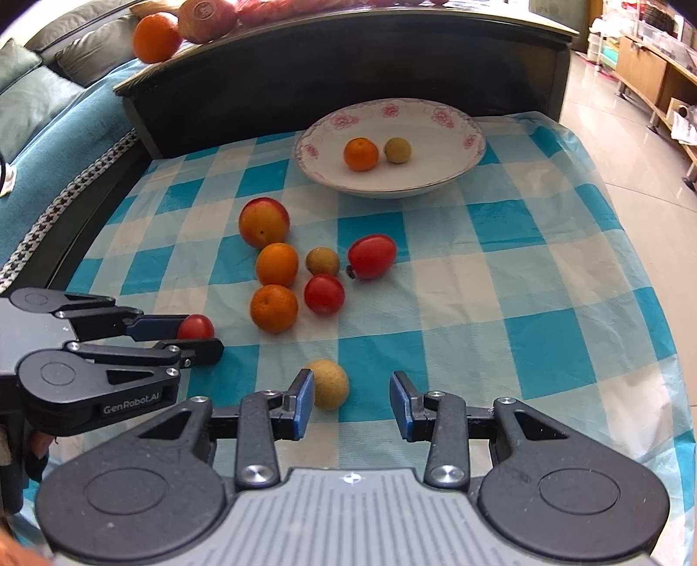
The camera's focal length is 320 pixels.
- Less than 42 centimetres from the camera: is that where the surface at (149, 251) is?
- yes
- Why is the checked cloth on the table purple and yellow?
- It is blue and white.
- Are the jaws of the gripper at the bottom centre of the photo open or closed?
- The jaws of that gripper are open.
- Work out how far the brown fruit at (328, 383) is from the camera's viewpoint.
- 17.6 centimetres
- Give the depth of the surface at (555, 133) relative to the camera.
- 28.0 centimetres
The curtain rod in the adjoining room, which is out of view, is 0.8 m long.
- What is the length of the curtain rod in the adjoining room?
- It is 0.8 m.
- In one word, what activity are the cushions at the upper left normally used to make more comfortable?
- Sitting
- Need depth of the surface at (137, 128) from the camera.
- 40.3 centimetres
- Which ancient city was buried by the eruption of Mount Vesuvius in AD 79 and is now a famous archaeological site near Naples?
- Pompeii
